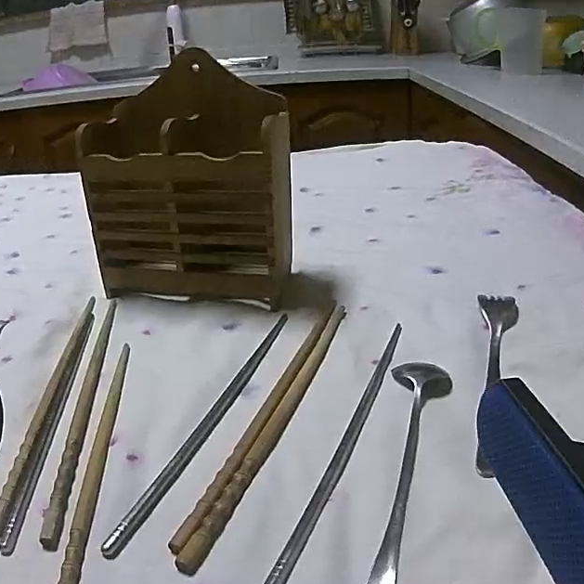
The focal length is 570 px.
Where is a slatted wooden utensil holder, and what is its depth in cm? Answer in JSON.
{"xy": [186, 177], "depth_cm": 39.4}
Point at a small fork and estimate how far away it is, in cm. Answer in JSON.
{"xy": [500, 312], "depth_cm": 36.4}
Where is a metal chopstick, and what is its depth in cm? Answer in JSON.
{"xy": [294, 546], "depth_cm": 21.2}
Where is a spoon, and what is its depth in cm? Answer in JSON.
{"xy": [422, 379], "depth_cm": 31.2}
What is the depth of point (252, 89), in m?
0.43
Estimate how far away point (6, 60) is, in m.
2.00
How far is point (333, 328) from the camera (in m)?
0.38
